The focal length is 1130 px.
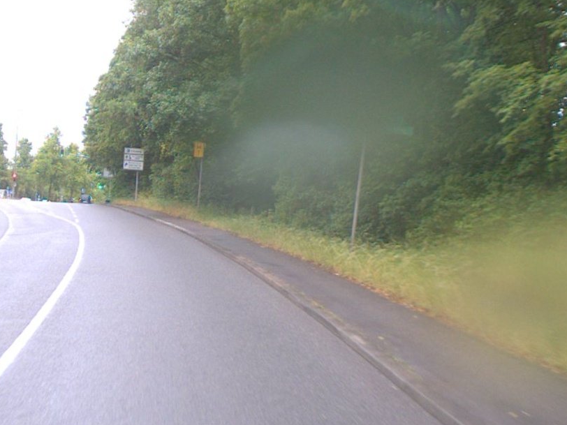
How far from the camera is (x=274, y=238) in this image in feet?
91.3

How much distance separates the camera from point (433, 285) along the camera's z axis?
46.1ft

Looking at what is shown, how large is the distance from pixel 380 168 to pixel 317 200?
640cm

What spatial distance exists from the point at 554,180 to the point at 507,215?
1333mm

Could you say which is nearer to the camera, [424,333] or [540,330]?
[540,330]

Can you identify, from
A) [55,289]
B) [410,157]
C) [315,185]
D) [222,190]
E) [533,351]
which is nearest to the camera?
[533,351]

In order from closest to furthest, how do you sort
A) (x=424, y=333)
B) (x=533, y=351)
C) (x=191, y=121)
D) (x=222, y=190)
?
1. (x=533, y=351)
2. (x=424, y=333)
3. (x=191, y=121)
4. (x=222, y=190)

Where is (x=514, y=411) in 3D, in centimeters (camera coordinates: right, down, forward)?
(151, 124, 753)

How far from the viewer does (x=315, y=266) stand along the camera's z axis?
68.9ft

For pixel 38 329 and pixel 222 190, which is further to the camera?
pixel 222 190

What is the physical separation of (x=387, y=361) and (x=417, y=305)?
15.7 ft

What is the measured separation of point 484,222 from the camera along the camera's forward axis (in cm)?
2260

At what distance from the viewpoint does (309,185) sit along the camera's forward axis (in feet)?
112

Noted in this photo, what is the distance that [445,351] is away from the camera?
10415mm

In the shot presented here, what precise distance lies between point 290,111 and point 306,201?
5746 mm

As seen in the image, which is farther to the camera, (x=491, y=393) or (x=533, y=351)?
(x=533, y=351)

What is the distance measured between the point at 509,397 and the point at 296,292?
7.61 metres

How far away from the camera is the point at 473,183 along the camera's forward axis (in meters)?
24.0

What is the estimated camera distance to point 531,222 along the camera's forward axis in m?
21.6

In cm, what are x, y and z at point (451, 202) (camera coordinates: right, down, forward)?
(342, -19, 2328)

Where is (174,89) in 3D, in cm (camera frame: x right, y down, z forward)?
(-483, -516, 4943)

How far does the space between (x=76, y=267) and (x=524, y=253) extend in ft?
26.1

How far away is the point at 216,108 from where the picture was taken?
46868mm
